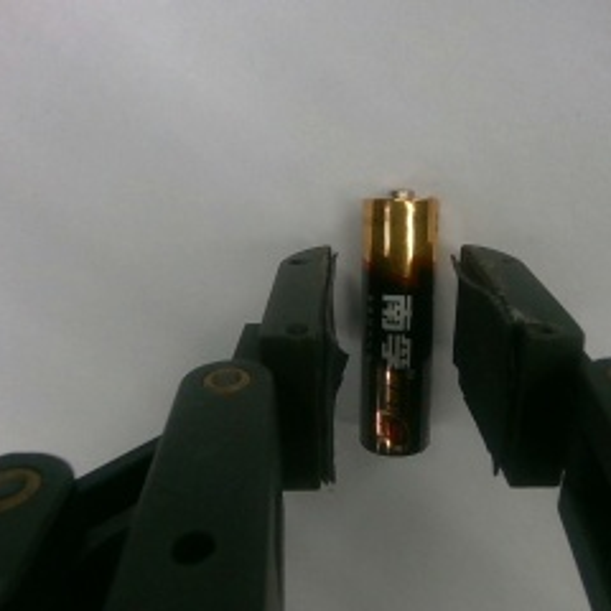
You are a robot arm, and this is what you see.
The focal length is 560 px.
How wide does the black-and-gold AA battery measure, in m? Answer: Something like 0.012 meters.
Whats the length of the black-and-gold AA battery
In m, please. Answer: It's about 0.050 meters long.
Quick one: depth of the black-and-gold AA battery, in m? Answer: Looks like 0.098 meters.
